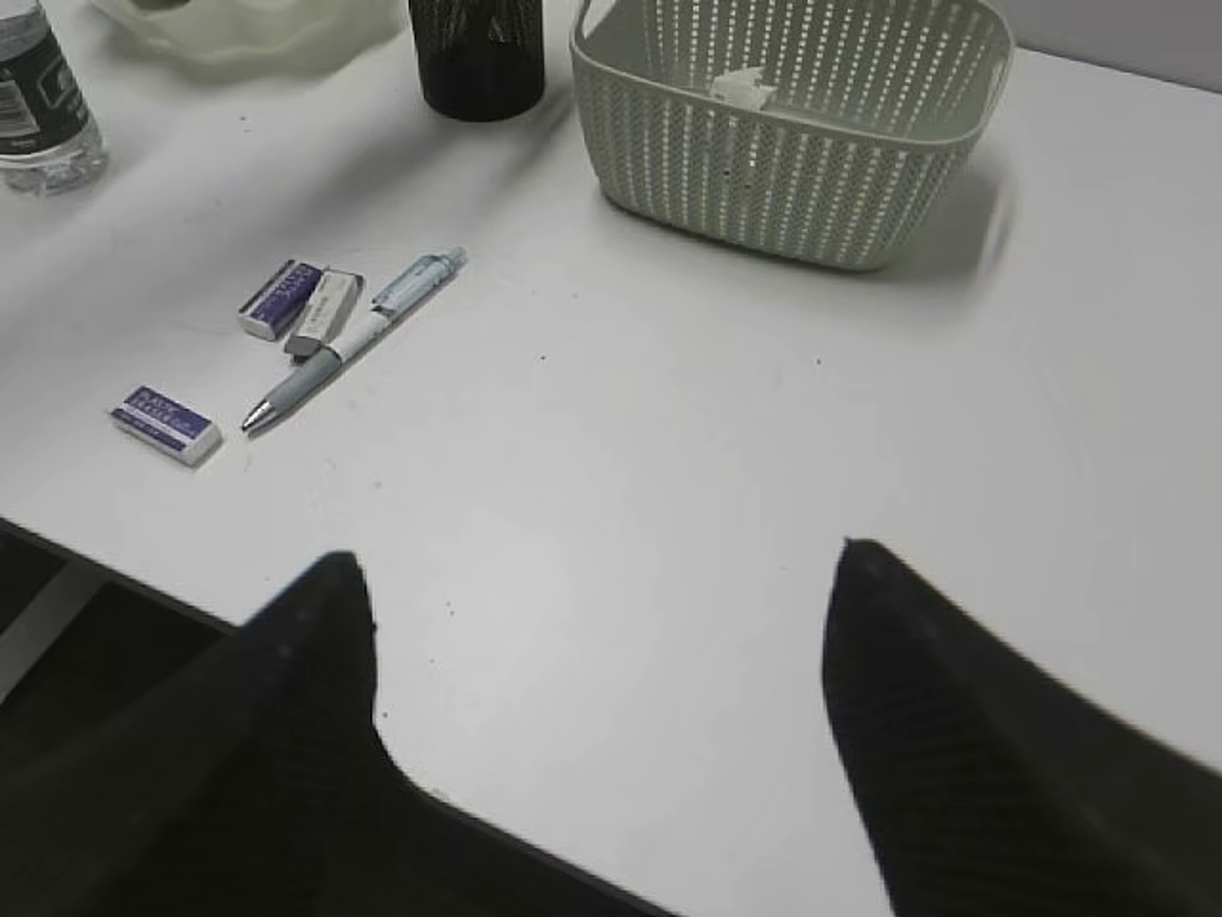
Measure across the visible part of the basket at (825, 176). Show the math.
True span ≈ 18.8 cm
Opposite edges: (585, 135), (978, 135)
Apparent span = 978 − 585 = 393 px
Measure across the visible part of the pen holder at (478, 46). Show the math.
True span ≈ 7.3 cm
Opposite edges: (419, 61), (543, 61)
Apparent span = 543 − 419 = 124 px
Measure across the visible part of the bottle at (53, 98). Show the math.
True span ≈ 8.1 cm
Opposite edges: (53, 37), (53, 193)
Apparent span = 193 − 37 = 156 px
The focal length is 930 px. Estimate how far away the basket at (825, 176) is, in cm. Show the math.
Distance = focal length × true span ÷ apparent span = 930 × 18.8 ÷ 393 = 44.5 cm
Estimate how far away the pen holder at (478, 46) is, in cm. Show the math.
Distance = focal length × true span ÷ apparent span = 930 × 7.3 ÷ 124 = 54.8 cm
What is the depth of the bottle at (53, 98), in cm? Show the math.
Distance = focal length × true span ÷ apparent span = 930 × 8.1 ÷ 156 = 48.3 cm
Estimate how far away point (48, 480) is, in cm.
40.0
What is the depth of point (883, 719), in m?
0.10
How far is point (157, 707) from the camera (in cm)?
8.2
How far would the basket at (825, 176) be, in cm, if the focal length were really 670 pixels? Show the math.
Distance = focal length × true span ÷ apparent span = 670 × 18.8 ÷ 393 = 32.1 cm
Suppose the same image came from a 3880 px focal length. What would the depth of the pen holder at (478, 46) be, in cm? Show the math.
Distance = focal length × true span ÷ apparent span = 3880 × 7.3 ÷ 124 = 228.4 cm
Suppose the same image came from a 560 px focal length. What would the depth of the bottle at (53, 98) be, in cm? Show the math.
Distance = focal length × true span ÷ apparent span = 560 × 8.1 ÷ 156 = 29.1 cm
